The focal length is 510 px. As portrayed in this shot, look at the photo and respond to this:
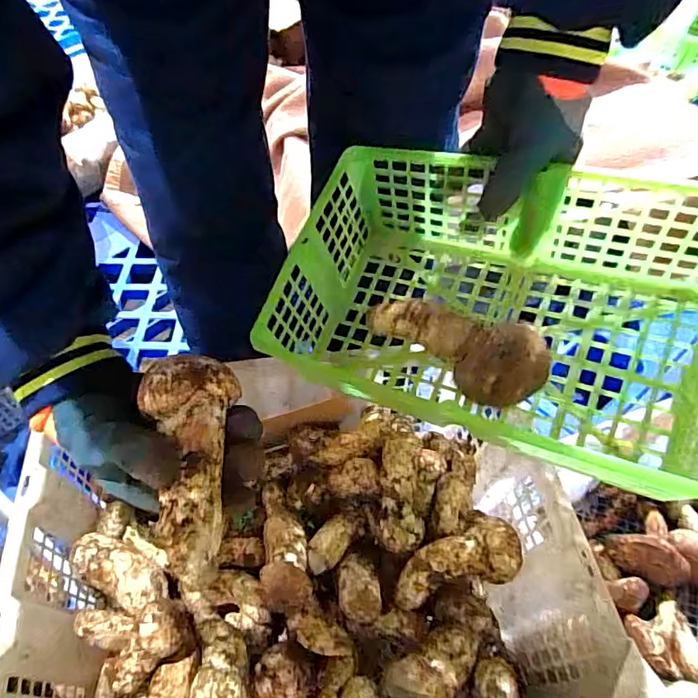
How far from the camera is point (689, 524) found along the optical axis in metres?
0.717

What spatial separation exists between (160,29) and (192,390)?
0.966 feet

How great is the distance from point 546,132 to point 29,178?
34.7 cm

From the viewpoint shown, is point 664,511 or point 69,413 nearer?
point 69,413

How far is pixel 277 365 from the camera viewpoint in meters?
0.532

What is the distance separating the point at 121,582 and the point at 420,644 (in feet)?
0.912

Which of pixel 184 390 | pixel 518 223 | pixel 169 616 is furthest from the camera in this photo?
pixel 518 223

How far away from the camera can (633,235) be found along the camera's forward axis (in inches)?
17.43

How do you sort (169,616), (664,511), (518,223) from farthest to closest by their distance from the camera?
(664,511)
(518,223)
(169,616)

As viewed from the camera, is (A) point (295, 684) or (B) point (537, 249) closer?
(A) point (295, 684)

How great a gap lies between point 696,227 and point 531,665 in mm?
392

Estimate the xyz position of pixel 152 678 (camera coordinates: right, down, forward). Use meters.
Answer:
(-0.173, 0.290, 0.408)

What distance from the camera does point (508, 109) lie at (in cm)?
41.3

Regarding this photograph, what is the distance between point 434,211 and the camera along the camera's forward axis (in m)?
0.503

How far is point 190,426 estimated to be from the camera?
0.291m

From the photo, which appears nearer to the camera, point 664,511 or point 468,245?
point 468,245

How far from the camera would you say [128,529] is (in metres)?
0.487

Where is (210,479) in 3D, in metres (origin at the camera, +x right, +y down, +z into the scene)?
(-0.080, 0.074, 0.276)

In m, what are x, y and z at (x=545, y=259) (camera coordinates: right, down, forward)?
(0.173, -0.078, 0.494)

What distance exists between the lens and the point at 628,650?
0.377m

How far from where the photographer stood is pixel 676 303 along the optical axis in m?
0.458

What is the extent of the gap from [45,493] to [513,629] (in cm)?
45.5

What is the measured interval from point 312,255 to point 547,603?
0.359m
